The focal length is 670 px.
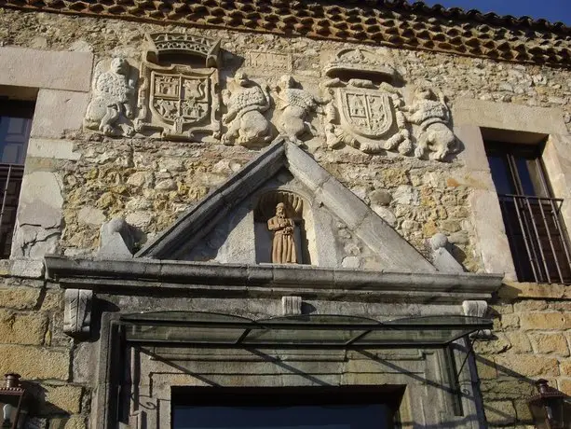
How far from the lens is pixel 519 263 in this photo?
5531 mm

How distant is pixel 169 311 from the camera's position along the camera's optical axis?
391cm

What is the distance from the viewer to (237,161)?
5301mm

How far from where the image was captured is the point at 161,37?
226 inches

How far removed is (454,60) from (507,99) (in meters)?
0.64

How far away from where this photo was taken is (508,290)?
507cm

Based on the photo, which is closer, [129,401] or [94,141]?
[129,401]

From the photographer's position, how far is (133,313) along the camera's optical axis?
3979 millimetres

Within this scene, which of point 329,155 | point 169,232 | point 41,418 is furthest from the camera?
point 329,155

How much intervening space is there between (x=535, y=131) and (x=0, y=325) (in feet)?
15.6

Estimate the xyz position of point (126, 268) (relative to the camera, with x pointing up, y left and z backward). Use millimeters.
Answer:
(-347, 1033, -4320)

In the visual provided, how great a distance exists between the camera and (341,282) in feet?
15.1

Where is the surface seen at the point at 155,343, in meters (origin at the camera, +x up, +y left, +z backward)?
(-0.82, 0.82, -4.21)

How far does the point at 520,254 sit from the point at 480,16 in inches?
98.9

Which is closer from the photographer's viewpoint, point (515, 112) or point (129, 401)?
point (129, 401)

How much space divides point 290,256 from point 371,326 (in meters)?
1.03

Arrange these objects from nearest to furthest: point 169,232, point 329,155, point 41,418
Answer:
point 41,418, point 169,232, point 329,155

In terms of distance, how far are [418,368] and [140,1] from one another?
13.0ft

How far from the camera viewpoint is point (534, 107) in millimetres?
6297

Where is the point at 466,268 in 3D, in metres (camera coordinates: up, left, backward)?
(-0.41, -1.40, -5.16)

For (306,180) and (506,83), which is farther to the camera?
(506,83)

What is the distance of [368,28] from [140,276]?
11.3ft

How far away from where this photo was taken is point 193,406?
14.4ft
